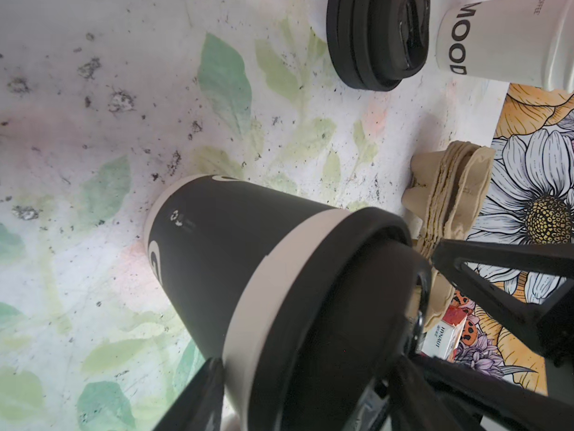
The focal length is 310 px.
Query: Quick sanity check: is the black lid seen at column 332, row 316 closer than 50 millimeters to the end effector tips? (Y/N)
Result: Y
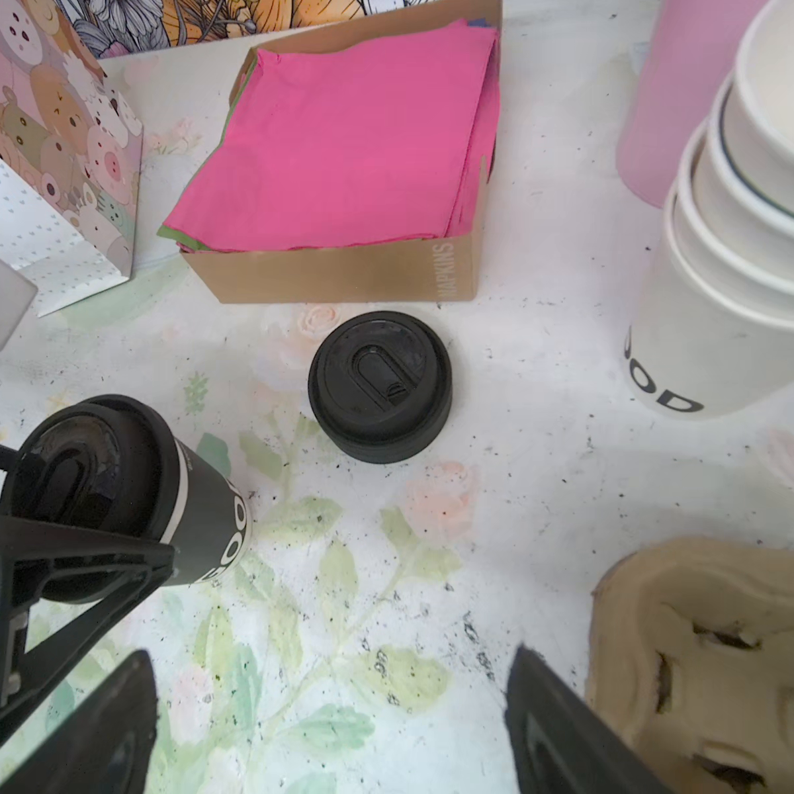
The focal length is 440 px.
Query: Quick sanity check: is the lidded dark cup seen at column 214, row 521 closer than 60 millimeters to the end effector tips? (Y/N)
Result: N
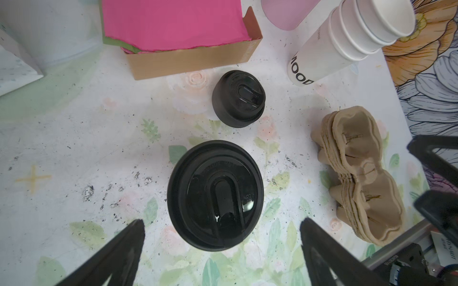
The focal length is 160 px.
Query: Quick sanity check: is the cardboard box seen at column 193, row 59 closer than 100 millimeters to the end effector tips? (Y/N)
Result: N
